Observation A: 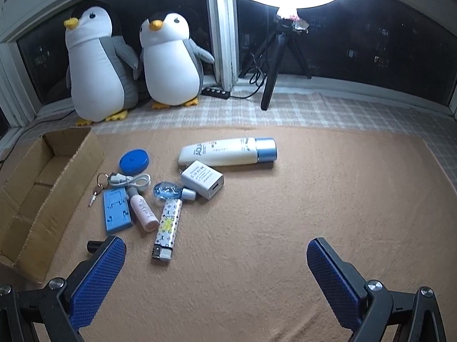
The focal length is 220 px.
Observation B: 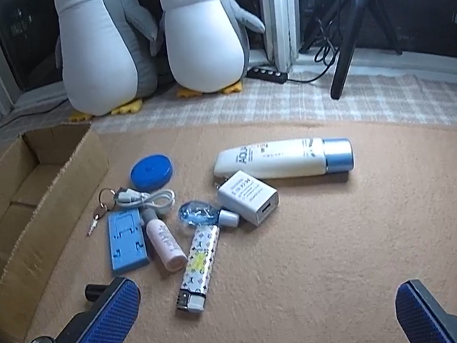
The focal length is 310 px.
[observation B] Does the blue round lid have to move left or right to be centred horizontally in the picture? right
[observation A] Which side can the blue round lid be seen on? left
